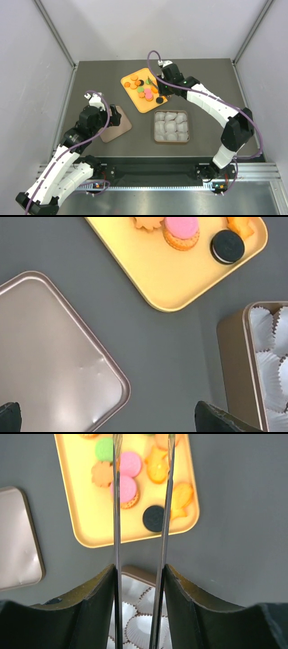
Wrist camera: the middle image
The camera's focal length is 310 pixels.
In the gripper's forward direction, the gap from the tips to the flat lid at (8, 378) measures 0.12 meters.
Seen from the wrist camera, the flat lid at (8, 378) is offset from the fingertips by 0.11 meters to the left.
